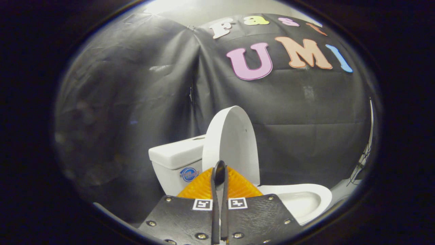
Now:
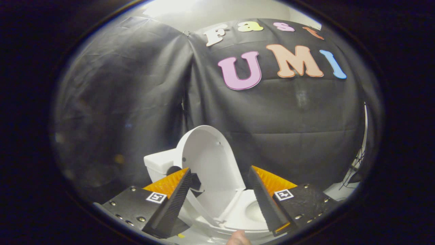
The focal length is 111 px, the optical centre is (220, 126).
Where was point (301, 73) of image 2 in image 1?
[311, 64]
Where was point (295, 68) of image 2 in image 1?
[306, 59]
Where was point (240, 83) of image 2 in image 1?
[251, 73]
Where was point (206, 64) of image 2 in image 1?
[213, 56]
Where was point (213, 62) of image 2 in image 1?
[221, 53]
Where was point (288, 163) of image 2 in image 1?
[302, 156]
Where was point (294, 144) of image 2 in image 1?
[307, 136]
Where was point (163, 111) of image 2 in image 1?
[170, 101]
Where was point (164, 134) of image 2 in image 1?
[171, 125]
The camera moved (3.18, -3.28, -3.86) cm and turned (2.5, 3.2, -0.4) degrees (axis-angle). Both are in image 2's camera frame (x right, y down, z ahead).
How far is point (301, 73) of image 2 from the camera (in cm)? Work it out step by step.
In image 1: (311, 64)
Lens distortion: too large to triangulate
Estimated depth ≈ 49.8 cm
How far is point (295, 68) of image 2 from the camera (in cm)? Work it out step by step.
In image 1: (306, 59)
Lens distortion: too large to triangulate
Estimated depth ≈ 50.7 cm
